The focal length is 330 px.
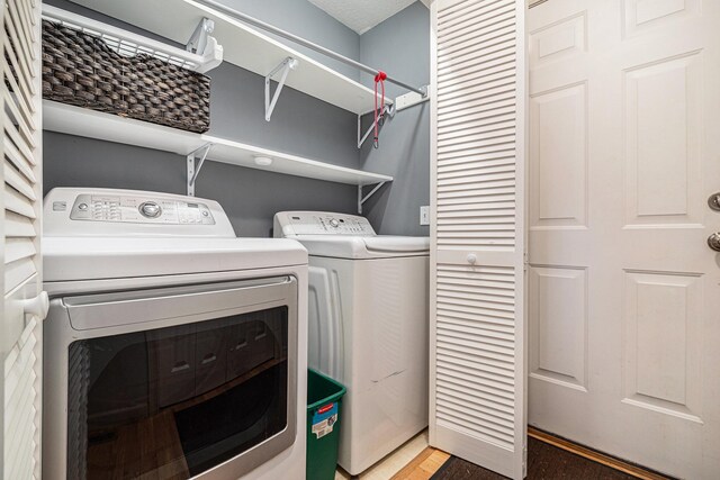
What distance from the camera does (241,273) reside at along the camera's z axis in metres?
0.95

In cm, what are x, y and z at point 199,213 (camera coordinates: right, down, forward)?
(-69, -12, 143)

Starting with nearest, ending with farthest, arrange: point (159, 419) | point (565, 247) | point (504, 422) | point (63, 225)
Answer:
point (159, 419), point (63, 225), point (504, 422), point (565, 247)

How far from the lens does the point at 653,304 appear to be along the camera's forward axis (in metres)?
1.40

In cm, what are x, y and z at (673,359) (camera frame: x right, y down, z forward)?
(129, 49, 136)

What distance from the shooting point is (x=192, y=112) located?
1229mm

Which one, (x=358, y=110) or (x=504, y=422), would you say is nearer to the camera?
(x=504, y=422)

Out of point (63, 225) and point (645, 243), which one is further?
point (645, 243)

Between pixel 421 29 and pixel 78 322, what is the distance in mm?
2237

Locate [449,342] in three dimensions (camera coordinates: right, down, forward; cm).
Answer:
(42, 48, 155)

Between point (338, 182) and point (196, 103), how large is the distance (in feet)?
3.61

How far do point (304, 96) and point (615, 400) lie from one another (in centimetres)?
226

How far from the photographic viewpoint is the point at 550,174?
5.52 feet

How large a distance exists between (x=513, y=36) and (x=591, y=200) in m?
0.82

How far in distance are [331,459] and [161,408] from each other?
0.74m

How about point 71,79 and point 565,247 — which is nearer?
point 71,79

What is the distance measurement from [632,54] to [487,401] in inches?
64.8

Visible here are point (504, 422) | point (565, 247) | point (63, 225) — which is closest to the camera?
point (63, 225)

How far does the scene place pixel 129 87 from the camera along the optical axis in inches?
42.6

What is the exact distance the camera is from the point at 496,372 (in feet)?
4.61

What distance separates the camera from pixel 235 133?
1725 millimetres

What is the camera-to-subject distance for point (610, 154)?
1510mm

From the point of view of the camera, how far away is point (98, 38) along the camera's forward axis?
103cm
